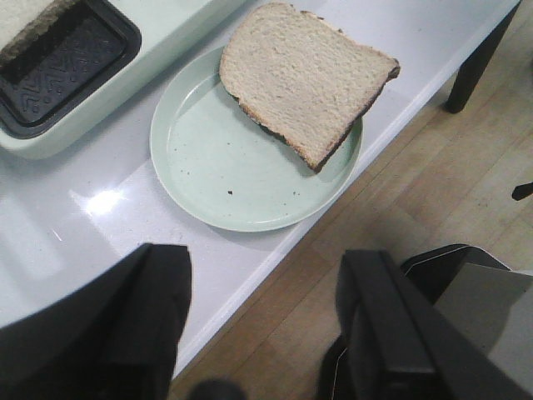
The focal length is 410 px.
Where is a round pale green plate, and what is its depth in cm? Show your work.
Position in the image: (228, 172)
Opposite edges: (157, 106), (332, 197)
Size in pixels = √((332 - 157)² + (197 - 106)²) = 197 px
Real size ≈ 17.7 cm
Depth = focal length × real size / size in pixels = 410 × 17.7 / 197 = 36.8 cm
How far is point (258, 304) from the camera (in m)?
1.03
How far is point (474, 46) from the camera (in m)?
0.38
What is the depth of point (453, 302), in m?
0.76
